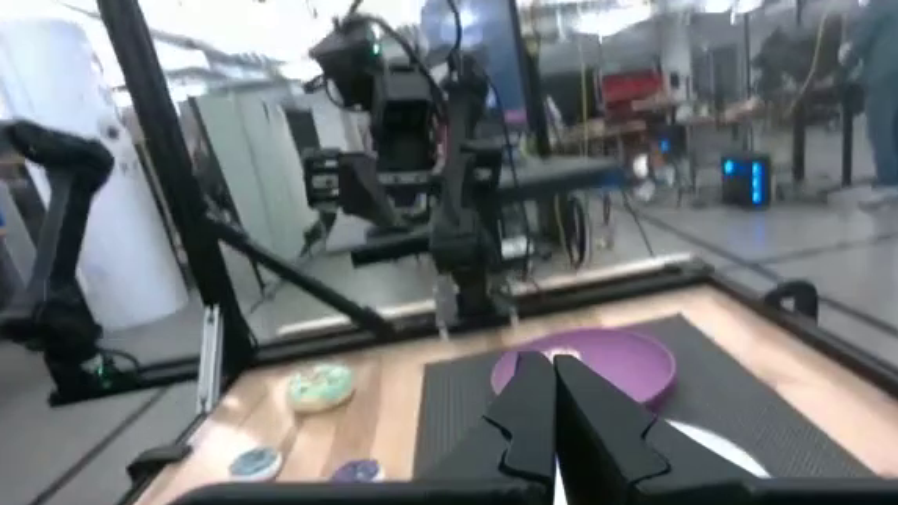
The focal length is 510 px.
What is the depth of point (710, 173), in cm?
398.3
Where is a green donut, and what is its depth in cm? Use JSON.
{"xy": [322, 386], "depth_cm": 61.0}
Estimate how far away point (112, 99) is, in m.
3.157
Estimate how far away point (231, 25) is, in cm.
341.9
